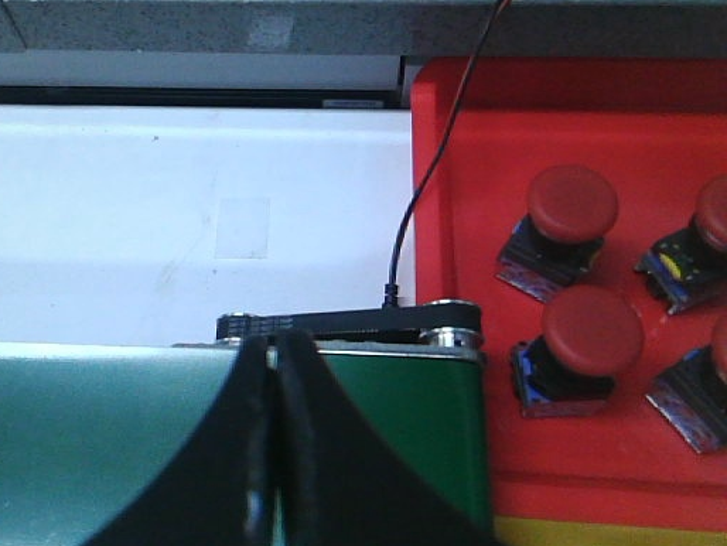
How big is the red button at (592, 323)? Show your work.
Physical span ≈ 3.6 cm
Endpoints: (592, 286), (592, 375)
Span in the image = 375 - 286 = 89 px
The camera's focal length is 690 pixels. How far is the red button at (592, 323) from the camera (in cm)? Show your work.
Depth = focal length · physical span / span in the image = 690 · 3.6 / 89 = 27.9 cm
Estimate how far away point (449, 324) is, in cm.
28.6
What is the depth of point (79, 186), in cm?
42.8
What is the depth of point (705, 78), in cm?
39.0
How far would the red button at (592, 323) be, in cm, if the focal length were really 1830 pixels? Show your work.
Depth = focal length · physical span / span in the image = 1830 · 3.6 / 89 = 74.0 cm
